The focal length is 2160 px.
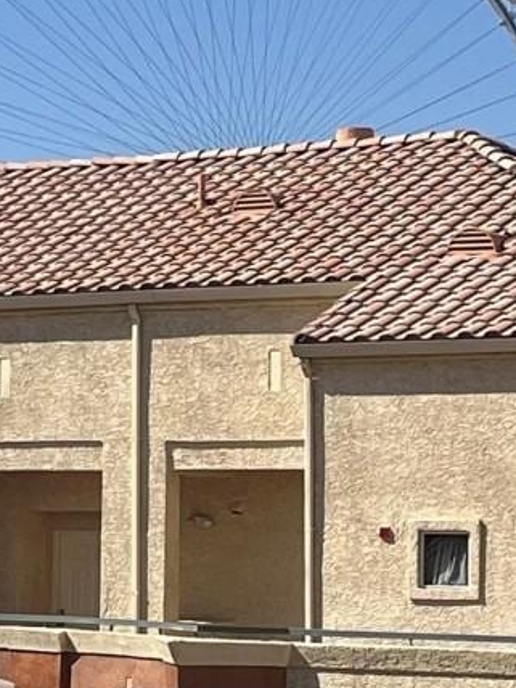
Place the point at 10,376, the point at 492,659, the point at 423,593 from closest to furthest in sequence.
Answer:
the point at 492,659 < the point at 423,593 < the point at 10,376

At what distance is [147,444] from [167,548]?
1328 mm

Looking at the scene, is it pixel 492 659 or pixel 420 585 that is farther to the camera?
pixel 420 585

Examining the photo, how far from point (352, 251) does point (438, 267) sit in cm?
143

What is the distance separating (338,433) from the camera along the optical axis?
80.0ft

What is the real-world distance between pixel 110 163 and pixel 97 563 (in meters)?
6.06

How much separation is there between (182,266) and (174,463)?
2.49 m

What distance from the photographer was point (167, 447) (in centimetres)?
2665

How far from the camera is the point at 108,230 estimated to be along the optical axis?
29038 millimetres

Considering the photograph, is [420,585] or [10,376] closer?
[420,585]

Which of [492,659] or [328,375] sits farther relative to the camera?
[328,375]

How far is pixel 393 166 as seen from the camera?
29323mm

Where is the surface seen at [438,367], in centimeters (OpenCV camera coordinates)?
(197, 25, 2371)

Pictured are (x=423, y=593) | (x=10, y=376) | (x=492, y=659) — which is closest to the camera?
(x=492, y=659)

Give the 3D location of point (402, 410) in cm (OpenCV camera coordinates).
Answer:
(159, 74, 2388)

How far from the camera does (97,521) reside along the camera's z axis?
29.8 m

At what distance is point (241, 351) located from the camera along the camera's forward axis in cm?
2627

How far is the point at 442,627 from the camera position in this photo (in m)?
23.3

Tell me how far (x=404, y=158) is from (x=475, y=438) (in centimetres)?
704

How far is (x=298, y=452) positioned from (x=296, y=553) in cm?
236

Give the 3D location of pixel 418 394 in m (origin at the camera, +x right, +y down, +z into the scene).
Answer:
(1.76, 0.56, 23.81)

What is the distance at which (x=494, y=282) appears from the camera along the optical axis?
2475cm

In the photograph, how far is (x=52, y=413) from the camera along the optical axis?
90.3 feet
